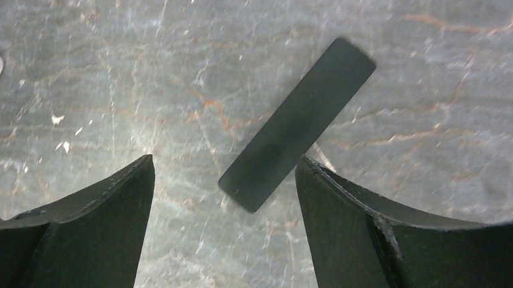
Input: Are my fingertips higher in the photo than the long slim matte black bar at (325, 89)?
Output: No
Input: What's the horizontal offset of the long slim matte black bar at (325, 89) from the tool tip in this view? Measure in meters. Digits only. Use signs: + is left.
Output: -0.076
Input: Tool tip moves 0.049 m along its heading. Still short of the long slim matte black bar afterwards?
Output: Yes
